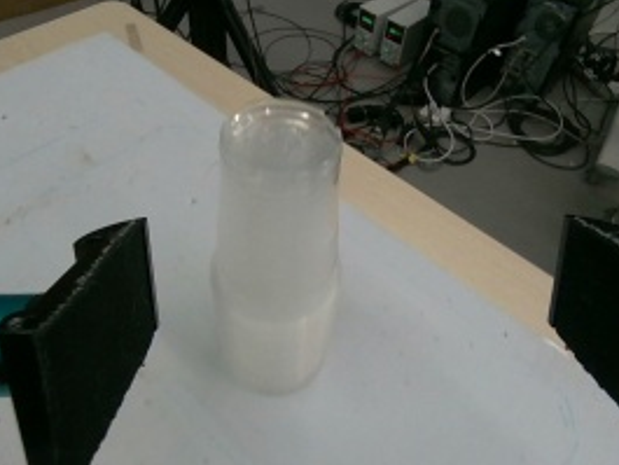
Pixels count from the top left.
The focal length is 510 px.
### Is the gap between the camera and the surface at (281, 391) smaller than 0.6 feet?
No

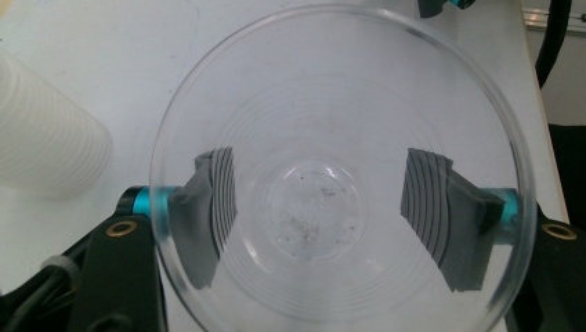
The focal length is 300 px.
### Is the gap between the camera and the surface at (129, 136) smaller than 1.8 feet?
Yes

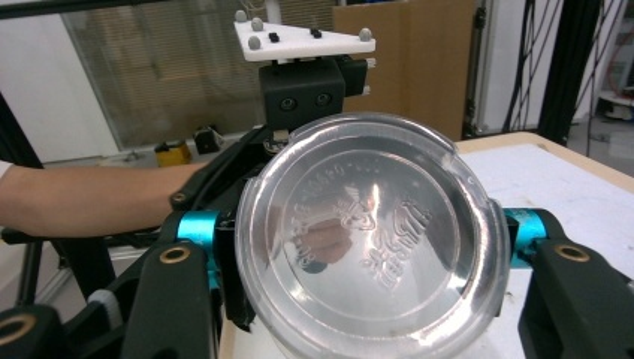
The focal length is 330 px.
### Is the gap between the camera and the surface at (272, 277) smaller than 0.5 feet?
Yes

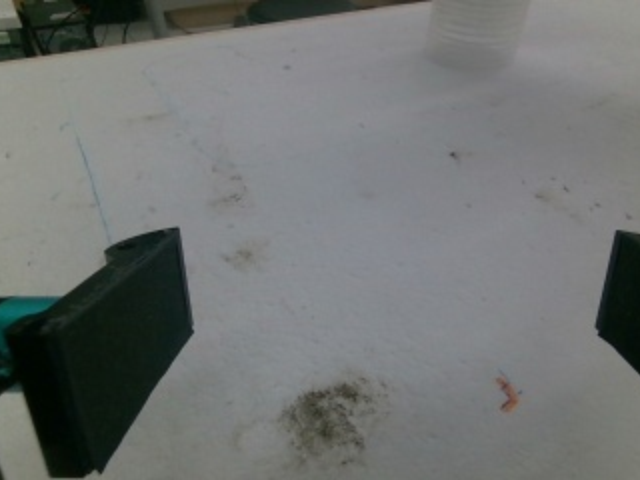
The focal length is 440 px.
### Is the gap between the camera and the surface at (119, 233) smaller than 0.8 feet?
Yes

